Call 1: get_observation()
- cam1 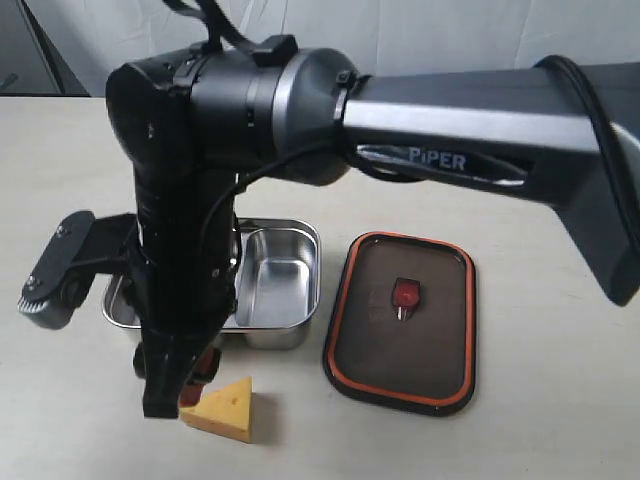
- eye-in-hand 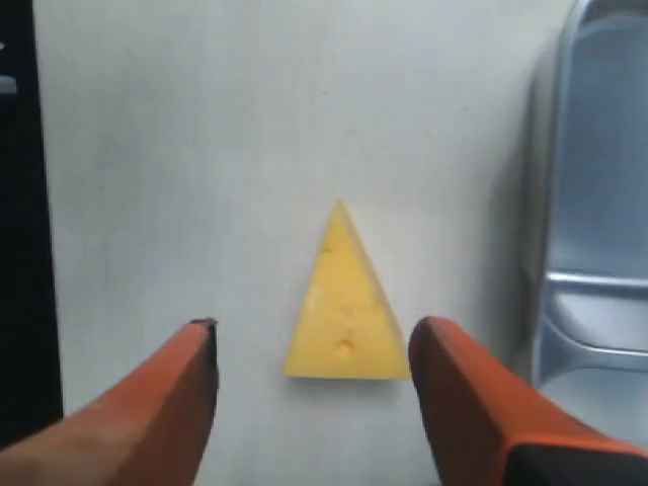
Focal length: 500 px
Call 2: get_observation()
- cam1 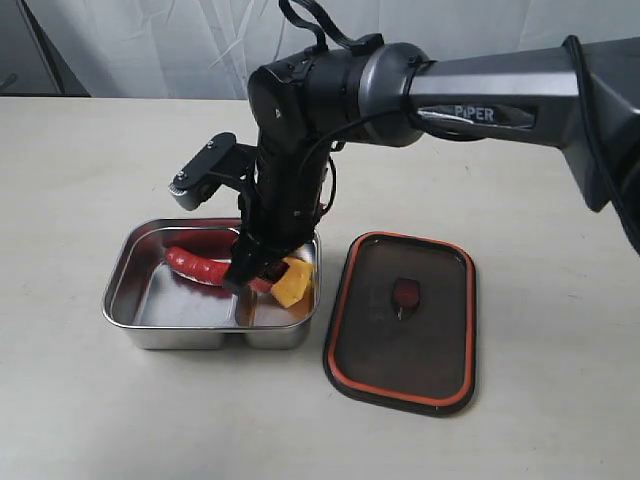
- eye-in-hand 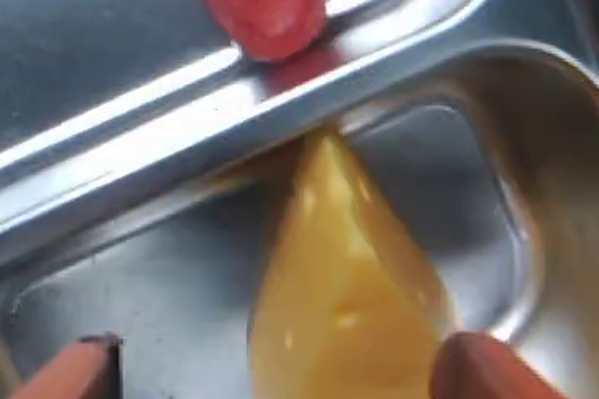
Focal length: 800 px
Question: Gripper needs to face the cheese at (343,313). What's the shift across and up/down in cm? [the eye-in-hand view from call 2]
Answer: 0.9 centimetres right; 0.3 centimetres up

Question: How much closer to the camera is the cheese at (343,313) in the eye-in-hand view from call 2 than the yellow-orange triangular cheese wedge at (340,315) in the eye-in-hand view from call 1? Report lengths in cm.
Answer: 5.9 centimetres

